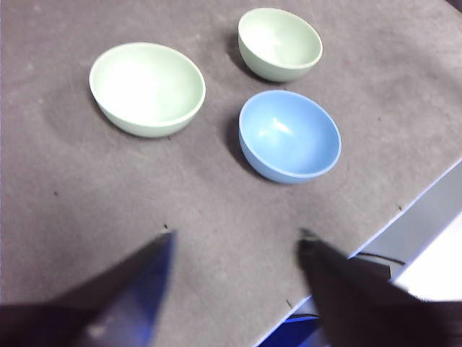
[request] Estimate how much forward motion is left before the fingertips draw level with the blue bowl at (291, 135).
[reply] Around 34.7 cm.
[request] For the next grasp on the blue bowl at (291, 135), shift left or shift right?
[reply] Right.
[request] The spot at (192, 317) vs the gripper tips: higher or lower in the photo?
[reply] Lower.
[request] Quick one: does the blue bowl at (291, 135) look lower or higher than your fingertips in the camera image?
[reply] Higher.
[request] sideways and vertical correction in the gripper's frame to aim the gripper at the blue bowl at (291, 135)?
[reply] 7.9 cm right / 4.2 cm down.
